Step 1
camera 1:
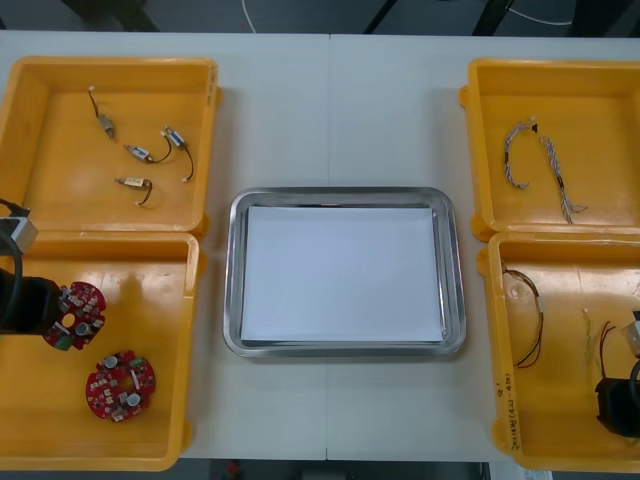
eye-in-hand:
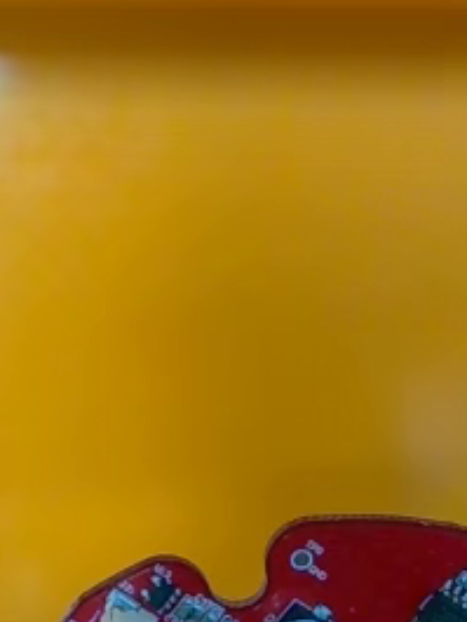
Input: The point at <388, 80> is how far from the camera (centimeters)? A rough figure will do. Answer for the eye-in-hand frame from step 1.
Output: 15 cm
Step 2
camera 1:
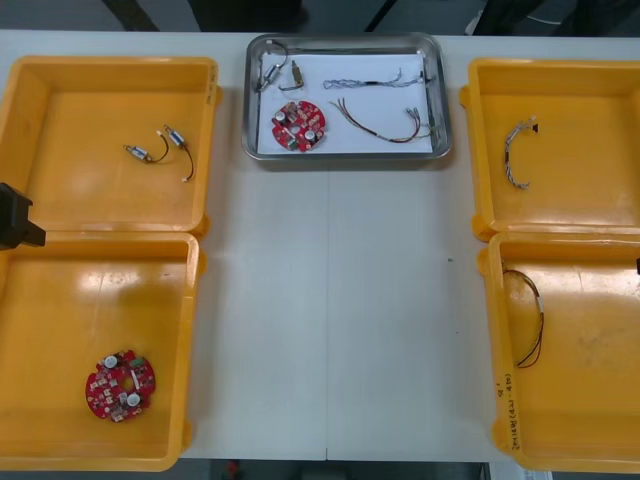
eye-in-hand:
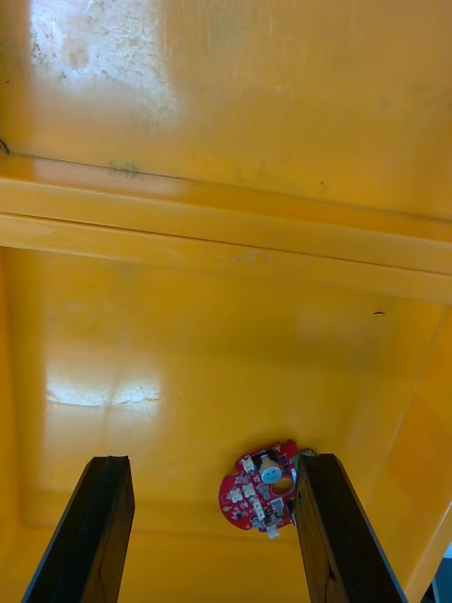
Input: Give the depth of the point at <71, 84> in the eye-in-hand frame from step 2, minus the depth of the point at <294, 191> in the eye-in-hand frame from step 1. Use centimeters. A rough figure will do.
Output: 5 cm
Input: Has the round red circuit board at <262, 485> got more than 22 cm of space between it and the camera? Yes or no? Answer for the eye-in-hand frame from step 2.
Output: yes
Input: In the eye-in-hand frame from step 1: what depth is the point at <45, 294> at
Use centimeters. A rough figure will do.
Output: 15 cm
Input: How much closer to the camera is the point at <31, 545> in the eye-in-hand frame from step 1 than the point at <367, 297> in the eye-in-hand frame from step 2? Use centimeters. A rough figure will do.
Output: 9 cm
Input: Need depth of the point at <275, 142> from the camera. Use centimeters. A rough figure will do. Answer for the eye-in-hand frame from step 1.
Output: 15 cm
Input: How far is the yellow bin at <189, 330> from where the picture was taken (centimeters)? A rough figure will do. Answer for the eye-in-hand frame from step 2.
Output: 26 cm
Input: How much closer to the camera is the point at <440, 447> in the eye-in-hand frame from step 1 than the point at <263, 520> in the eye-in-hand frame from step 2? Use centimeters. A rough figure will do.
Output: 14 cm
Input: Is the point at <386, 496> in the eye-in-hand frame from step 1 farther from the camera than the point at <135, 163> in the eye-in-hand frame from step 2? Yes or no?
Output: no
